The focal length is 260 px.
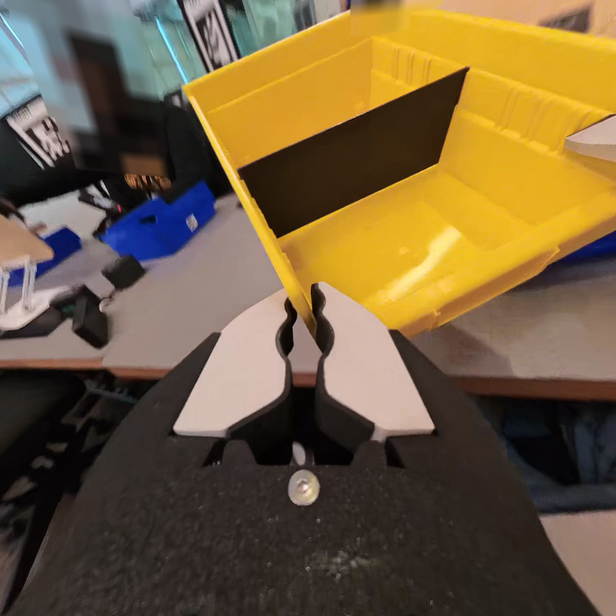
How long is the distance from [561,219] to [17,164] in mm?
3678

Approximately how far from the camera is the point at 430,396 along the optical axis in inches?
2.78

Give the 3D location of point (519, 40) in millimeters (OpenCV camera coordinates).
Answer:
(134, -169, 163)

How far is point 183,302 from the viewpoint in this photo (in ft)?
1.622

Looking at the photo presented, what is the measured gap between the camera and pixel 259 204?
0.709ft

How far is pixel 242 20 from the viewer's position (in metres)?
4.758

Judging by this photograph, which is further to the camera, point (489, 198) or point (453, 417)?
point (489, 198)

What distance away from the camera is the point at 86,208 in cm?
259.2

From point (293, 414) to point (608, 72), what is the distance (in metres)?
0.407

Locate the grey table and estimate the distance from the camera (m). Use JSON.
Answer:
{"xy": [186, 300], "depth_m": 0.500}

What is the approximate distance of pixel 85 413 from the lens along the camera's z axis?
125.2 centimetres

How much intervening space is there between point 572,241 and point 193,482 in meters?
0.203

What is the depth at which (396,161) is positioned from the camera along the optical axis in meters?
0.235

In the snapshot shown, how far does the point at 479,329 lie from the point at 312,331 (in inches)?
8.68

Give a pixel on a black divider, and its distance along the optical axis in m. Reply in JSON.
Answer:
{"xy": [350, 173], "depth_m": 0.224}

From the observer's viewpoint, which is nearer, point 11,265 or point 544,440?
point 544,440

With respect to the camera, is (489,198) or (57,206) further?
(57,206)

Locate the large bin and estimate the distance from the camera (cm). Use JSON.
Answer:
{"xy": [450, 253], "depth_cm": 21.2}

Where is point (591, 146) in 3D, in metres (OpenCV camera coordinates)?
(0.159, -0.090, 0.144)

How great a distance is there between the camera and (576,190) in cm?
17.0
